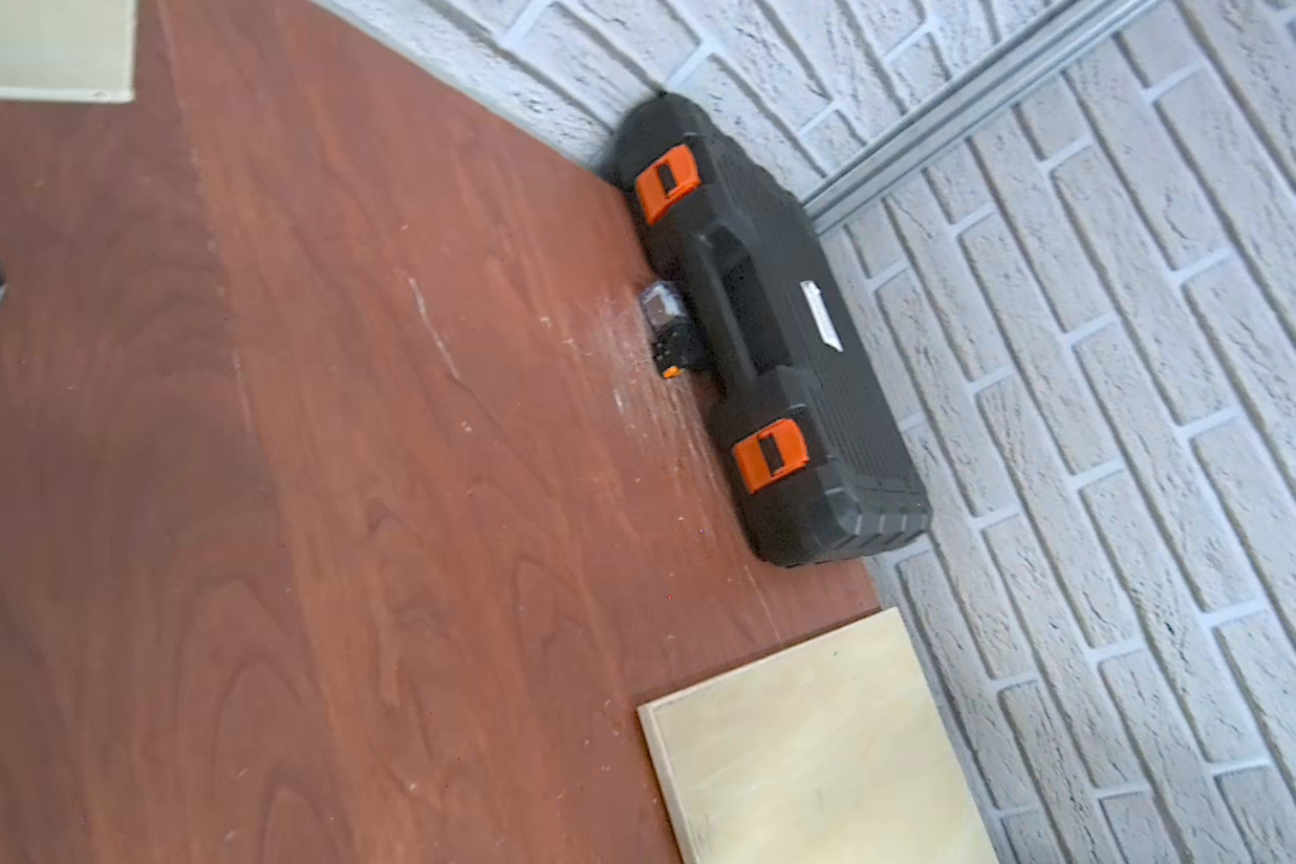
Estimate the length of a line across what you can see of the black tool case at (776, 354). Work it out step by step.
Physical span ~ 37.1 cm
Edges: (680, 96), (852, 556)
Span in pixels = sqrt((852 - 680)**2 + (556 - 96)**2) = 491 px
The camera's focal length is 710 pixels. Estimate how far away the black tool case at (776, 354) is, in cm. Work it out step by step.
Distance from the camera = focal length * physical span / span in pixels = 710 * 37.1 / 491 = 53.6 cm
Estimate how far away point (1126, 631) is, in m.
0.634
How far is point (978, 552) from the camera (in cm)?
70.4
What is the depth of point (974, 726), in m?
0.705
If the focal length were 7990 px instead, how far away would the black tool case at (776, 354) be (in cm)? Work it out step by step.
Distance from the camera = focal length * physical span / span in pixels = 7990 * 37.1 / 491 = 603.7 cm
